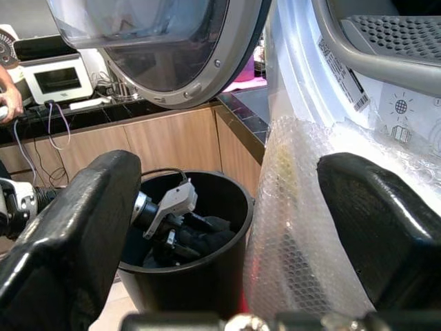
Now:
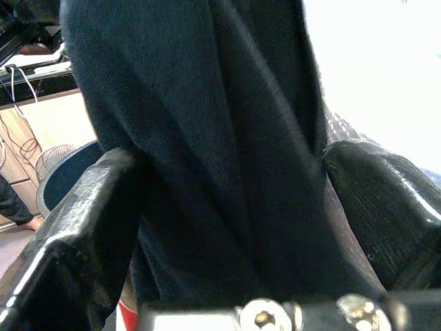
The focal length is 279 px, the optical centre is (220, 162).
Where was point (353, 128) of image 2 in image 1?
hidden
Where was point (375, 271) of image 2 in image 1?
on the gripper
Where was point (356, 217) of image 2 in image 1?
on the gripper
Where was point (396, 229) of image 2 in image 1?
on the gripper
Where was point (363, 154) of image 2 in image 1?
on the gripper
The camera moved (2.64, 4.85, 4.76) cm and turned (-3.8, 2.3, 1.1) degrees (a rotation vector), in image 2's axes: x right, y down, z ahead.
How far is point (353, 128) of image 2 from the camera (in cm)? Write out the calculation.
Match in image 1: hidden, so can't triangulate
Depth by eye ≈ 15.1 cm
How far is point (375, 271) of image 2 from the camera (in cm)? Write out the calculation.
Match in image 1: it moves with the camera, so can't triangulate
Depth by eye ≈ 7.3 cm
